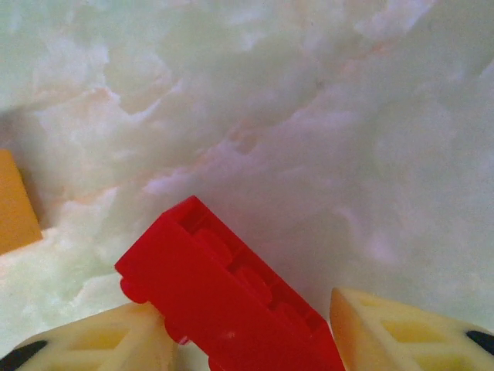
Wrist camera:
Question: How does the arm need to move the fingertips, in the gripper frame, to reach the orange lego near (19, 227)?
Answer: Move 73 millimetres left, 21 millimetres up and 10 millimetres forward.

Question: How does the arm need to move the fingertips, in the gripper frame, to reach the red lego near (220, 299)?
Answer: Move 9 millimetres left, 18 millimetres up and 16 millimetres back.

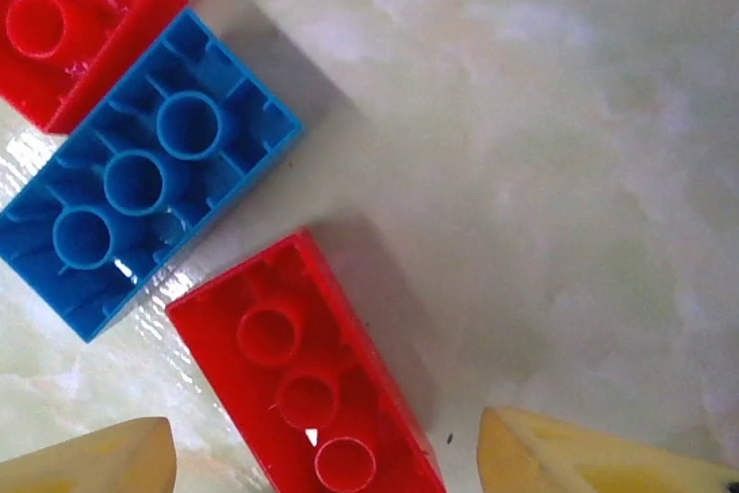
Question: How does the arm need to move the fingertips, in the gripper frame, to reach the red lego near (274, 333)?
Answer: Move 11 millimetres left, 4 millimetres up and 25 millimetres forward.

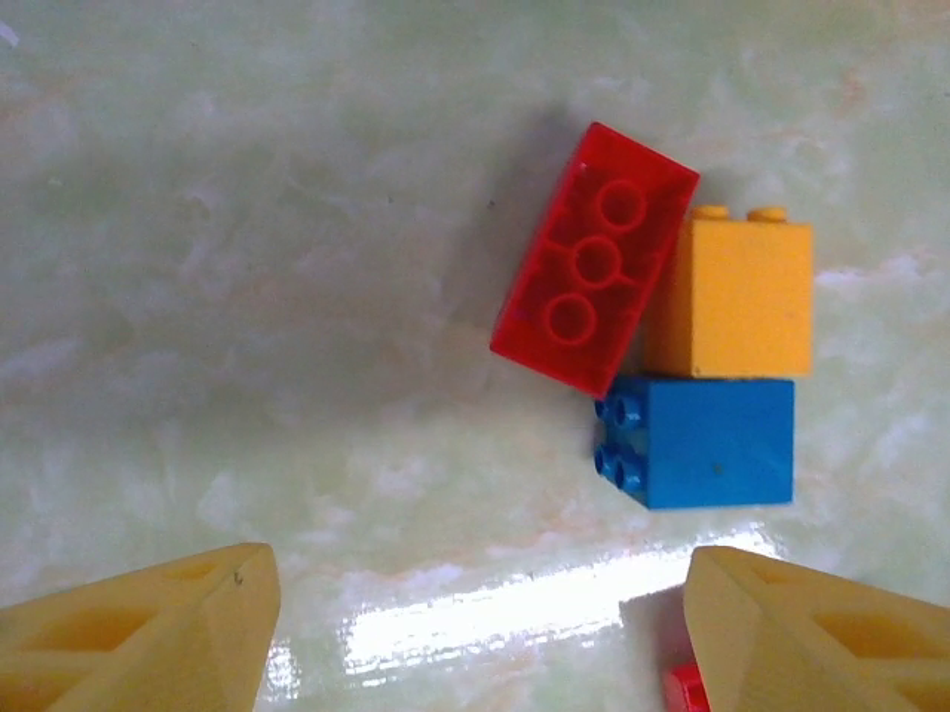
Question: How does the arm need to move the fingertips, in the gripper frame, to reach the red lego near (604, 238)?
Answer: Move 31 millimetres right, 26 millimetres up and 77 millimetres forward.

